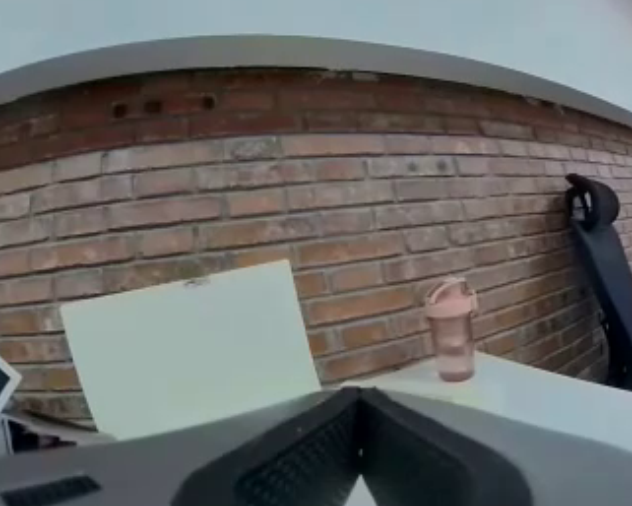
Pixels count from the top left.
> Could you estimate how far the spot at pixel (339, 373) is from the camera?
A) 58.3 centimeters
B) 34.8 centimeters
A) 58.3 centimeters
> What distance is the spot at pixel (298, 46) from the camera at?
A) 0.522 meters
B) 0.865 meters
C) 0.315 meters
A) 0.522 meters
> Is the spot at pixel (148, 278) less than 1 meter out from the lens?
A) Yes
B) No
A) Yes
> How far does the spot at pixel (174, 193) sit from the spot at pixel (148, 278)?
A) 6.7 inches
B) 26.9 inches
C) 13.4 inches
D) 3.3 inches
A) 6.7 inches
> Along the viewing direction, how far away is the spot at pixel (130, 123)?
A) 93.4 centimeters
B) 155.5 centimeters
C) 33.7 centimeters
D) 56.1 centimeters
D) 56.1 centimeters
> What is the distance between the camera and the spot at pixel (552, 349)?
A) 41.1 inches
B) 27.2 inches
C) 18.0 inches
B) 27.2 inches
